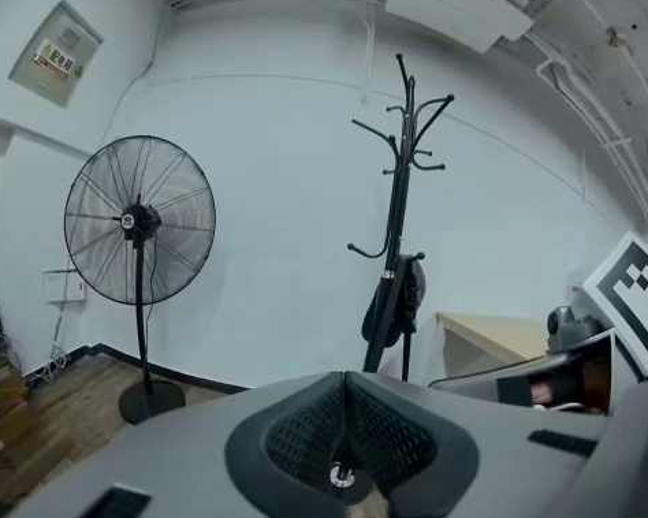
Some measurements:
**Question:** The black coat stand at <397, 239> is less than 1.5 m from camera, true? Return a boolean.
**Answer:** true

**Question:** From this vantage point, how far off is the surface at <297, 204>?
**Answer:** about 1.27 m

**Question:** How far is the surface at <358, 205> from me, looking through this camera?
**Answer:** about 1.29 m

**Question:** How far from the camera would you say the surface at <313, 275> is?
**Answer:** about 1.28 m

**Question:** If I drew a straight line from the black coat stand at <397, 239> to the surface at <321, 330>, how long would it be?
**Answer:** about 0.83 m

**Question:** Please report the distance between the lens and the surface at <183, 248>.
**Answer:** about 1.05 m

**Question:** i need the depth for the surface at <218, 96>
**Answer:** about 1.23 m

